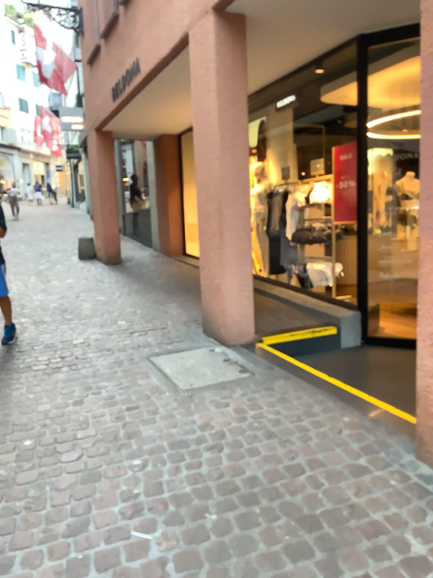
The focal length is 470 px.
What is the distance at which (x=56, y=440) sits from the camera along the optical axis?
8.14ft

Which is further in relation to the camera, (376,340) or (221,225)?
(376,340)

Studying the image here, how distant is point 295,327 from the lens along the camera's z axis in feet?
14.9

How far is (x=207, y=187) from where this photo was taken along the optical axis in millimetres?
3832

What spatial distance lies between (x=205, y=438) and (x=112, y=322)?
239 centimetres

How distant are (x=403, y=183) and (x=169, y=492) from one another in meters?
3.41

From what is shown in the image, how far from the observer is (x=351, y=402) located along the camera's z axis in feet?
9.18

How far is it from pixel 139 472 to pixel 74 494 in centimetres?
30

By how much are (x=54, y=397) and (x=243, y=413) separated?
48.2 inches

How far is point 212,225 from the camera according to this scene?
3.84m

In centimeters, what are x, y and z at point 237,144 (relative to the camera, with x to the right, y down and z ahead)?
(17, -110, 377)

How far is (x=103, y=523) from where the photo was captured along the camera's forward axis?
6.04 feet

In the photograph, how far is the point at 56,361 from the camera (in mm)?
3652

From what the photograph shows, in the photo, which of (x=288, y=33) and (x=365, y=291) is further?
(x=365, y=291)

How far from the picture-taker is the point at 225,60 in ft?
12.2

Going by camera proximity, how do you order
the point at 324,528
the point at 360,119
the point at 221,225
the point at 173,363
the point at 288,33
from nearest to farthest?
the point at 324,528
the point at 173,363
the point at 221,225
the point at 288,33
the point at 360,119

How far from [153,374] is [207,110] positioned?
215 cm

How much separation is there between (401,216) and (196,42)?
7.68 feet

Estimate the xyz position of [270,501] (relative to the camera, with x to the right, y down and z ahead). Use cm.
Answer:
(23, 89, 194)

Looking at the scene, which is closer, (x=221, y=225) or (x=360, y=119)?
(x=221, y=225)

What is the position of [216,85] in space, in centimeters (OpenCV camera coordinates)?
(1, -155, 372)

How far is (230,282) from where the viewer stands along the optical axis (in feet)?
12.8

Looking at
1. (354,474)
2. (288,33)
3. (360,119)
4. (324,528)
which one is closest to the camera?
(324,528)
